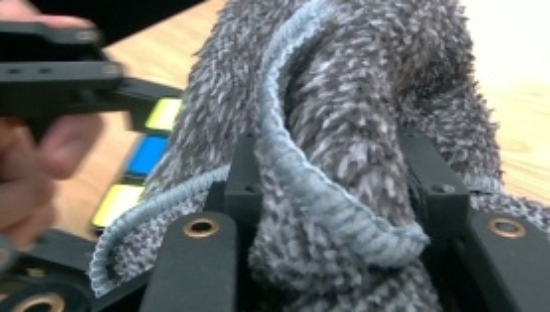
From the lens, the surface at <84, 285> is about 12.4 centimeters away.
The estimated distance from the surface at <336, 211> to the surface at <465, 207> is 2.4 centimeters.
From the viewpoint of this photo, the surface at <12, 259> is 12.0 centimeters away.
